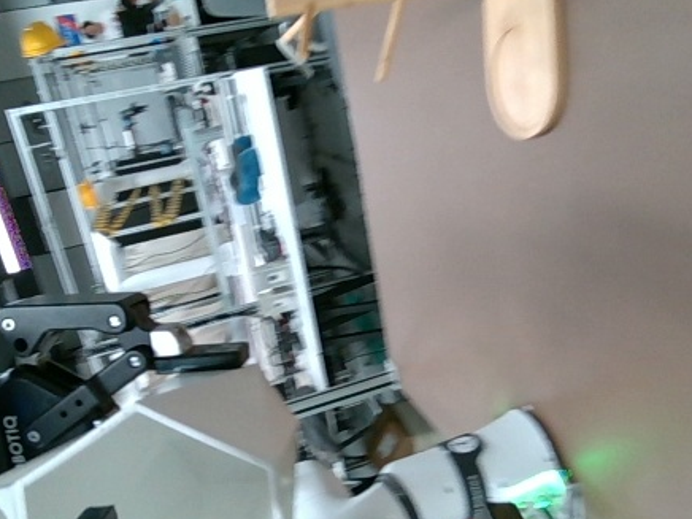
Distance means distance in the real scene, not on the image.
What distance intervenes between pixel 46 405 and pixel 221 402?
100 mm

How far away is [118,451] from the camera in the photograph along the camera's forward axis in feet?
0.677

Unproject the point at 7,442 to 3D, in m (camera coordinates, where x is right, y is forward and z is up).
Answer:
(-0.157, 0.277, -0.084)

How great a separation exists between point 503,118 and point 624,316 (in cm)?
29.6

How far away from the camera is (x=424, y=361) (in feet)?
4.487

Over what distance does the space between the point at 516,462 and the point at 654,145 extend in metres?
0.502

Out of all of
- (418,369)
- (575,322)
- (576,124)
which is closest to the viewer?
(576,124)

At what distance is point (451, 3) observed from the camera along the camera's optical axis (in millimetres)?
880

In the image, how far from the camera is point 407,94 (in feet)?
3.602

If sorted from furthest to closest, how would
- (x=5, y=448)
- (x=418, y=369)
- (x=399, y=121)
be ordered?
(x=418, y=369) > (x=399, y=121) > (x=5, y=448)

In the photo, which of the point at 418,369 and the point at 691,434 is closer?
the point at 691,434

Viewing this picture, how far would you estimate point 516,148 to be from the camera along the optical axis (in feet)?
2.665

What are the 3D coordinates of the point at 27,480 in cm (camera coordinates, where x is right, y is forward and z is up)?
(-10.2, 19.2, -7.1)

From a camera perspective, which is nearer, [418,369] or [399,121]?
[399,121]

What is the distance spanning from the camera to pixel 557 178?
2.430 ft

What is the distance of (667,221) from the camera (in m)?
0.591

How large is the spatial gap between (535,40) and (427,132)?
362mm

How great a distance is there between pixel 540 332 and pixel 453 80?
392mm

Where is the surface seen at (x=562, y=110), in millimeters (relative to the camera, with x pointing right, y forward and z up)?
(245, 702, 168)

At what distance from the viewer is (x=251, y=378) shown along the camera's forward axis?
27.3 cm

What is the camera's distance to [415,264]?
1.273m

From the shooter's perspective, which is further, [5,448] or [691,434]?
[691,434]

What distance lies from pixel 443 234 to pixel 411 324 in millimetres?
346
